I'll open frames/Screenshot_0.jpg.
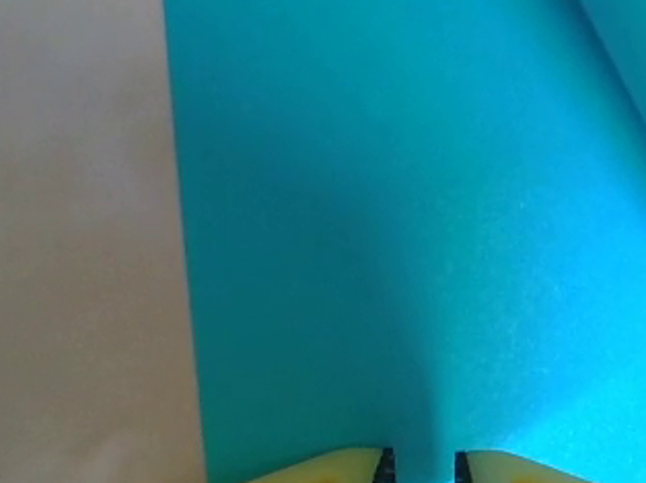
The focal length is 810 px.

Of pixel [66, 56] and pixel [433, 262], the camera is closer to pixel [66, 56].
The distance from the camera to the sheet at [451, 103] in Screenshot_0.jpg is seventy-eight millimetres.
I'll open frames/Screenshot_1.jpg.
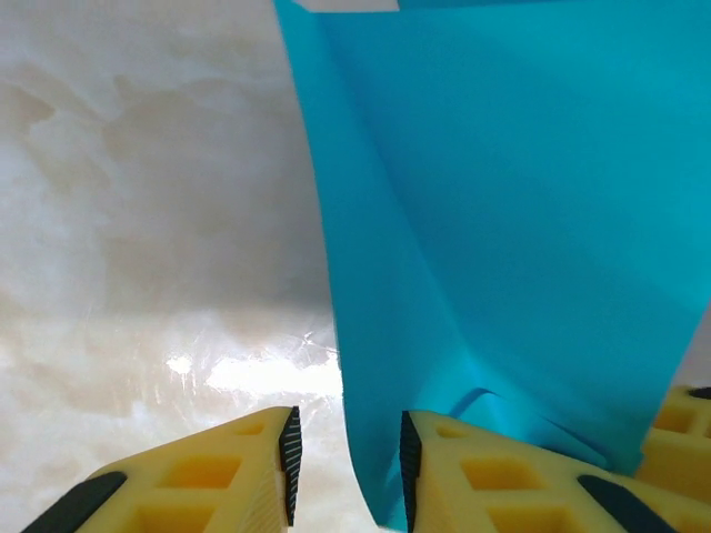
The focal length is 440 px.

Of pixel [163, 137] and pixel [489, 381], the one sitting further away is pixel [489, 381].
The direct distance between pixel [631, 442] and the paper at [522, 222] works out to sixty-seven millimetres.
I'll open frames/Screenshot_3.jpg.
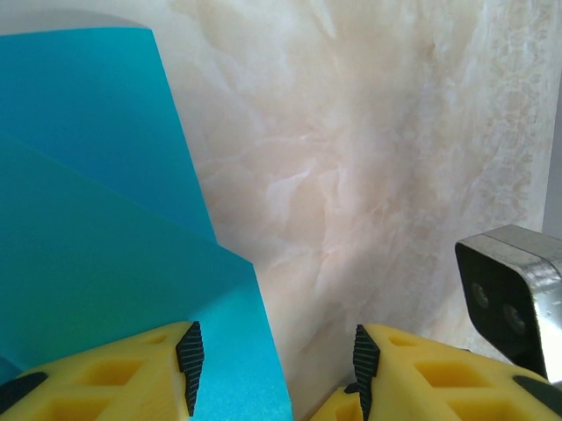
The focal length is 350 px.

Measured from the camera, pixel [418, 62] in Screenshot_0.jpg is seventy-five millimetres away.
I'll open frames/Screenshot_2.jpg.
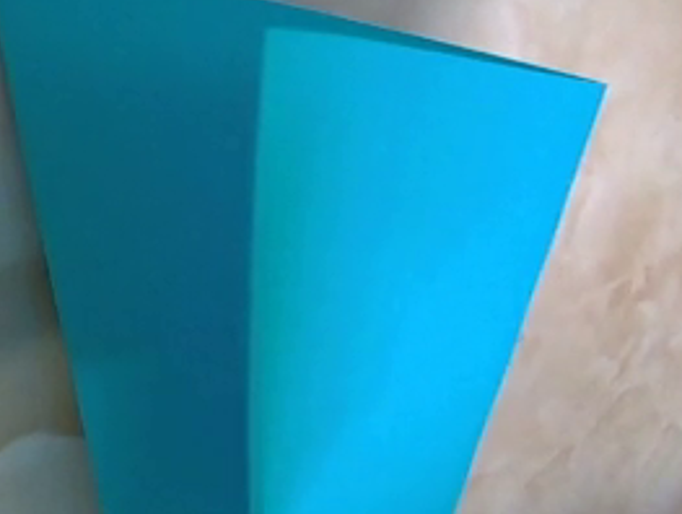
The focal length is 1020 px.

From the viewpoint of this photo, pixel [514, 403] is two hundred eleven millimetres away.
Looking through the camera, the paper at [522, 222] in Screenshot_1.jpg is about one hundred twenty-three millimetres away.
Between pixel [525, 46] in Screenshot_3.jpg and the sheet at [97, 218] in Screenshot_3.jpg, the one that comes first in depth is the sheet at [97, 218] in Screenshot_3.jpg.
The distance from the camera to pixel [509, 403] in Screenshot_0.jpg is ninety-seven millimetres.
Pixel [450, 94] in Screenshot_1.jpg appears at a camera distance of one hundred fourteen millimetres.
